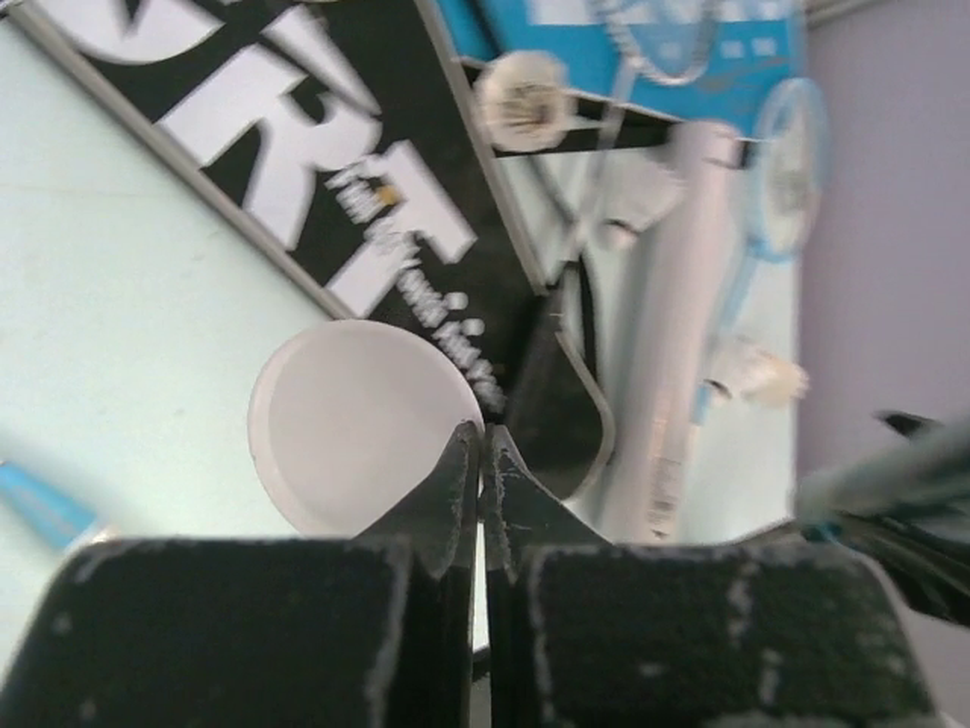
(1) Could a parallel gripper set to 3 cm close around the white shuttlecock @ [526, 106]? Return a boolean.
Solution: False
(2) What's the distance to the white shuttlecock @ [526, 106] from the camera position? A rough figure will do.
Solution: From where the picture was taken, the white shuttlecock @ [526, 106] is about 42 cm away.
